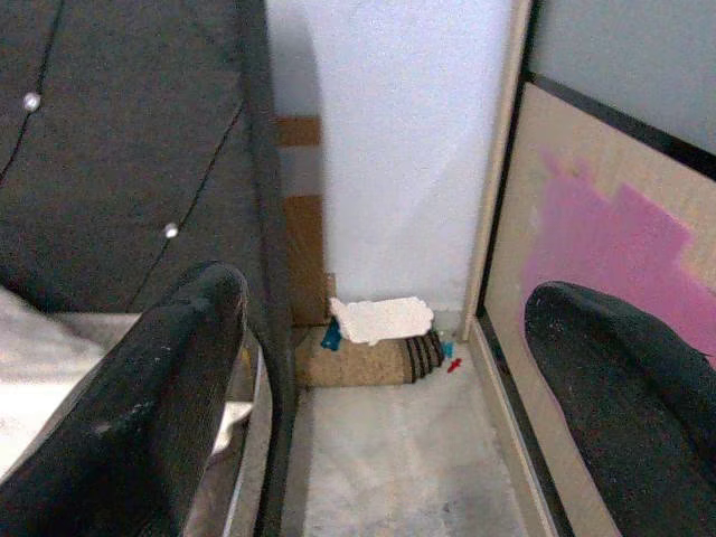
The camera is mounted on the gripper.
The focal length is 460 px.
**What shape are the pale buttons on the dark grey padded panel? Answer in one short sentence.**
The buttons are round.

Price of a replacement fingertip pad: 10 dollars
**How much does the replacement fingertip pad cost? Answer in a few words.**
10 dollars

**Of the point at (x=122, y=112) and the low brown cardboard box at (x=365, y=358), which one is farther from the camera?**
the low brown cardboard box at (x=365, y=358)

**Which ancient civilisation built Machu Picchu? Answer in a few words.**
The Inca

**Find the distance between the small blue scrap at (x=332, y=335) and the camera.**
46 inches

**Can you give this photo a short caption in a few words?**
Narrow gap beside a dark padded panel

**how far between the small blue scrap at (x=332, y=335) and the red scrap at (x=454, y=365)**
13 inches

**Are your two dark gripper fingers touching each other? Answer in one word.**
No

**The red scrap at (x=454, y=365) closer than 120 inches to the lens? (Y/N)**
Y

